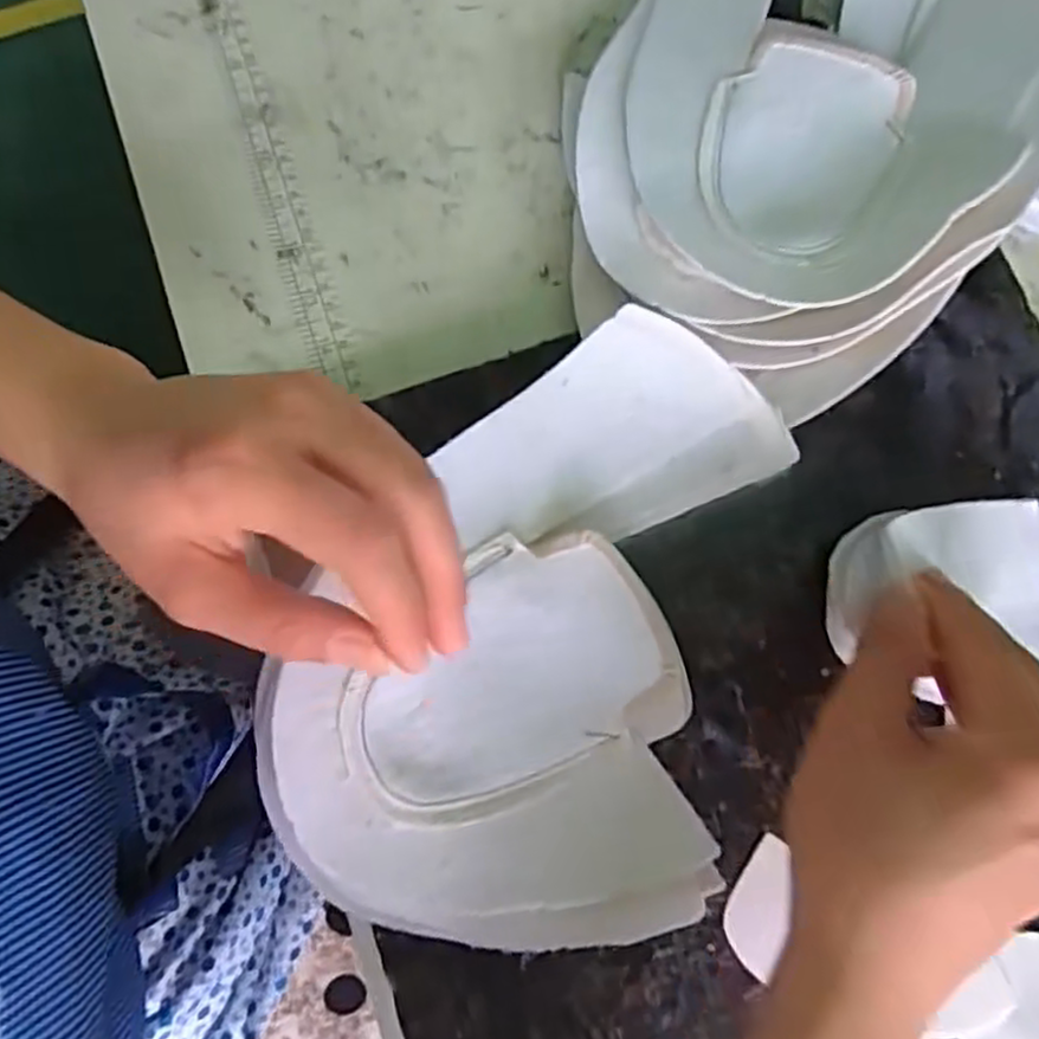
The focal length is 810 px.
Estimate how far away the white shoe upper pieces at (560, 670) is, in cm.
30.6
